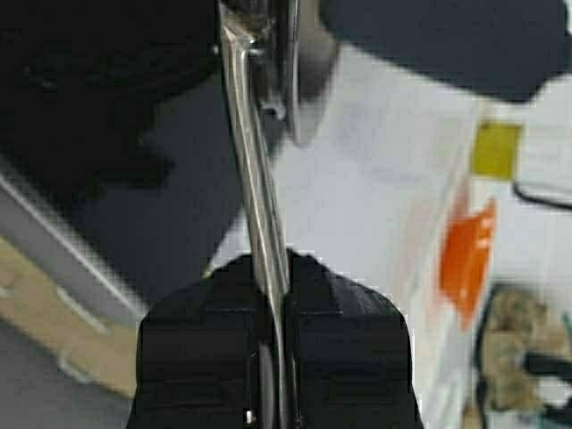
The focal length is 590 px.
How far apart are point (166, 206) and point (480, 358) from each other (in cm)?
109.9

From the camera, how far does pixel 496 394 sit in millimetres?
1242

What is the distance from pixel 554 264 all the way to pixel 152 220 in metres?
1.129

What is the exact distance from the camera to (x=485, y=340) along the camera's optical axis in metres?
1.218

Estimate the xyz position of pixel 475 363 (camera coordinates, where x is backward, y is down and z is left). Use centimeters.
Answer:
(-122.0, 26.8, -38.8)

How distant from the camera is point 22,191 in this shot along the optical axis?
0.614 ft

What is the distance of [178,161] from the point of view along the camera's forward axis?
248 millimetres

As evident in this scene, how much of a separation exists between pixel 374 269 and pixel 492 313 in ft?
2.821

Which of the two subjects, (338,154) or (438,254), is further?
(438,254)

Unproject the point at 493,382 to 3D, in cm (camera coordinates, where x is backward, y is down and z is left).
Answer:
(-123.0, 31.1, -42.8)

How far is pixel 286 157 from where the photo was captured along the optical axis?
0.331 meters

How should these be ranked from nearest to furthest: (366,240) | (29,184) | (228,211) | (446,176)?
(29,184) → (228,211) → (366,240) → (446,176)

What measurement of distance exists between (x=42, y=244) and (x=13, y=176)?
0.035m

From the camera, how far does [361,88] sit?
40.6 cm

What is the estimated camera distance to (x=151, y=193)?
23.8 centimetres

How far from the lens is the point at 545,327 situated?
4.241ft

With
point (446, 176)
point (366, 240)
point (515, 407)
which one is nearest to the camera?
point (366, 240)

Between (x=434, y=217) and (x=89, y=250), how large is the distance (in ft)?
1.647

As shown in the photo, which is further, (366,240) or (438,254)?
(438,254)

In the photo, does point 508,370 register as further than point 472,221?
Yes

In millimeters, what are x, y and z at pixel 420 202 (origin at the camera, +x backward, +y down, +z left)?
(-598, -31, -134)

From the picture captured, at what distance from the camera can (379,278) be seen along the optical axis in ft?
1.725

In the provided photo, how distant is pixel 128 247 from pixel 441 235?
0.527m
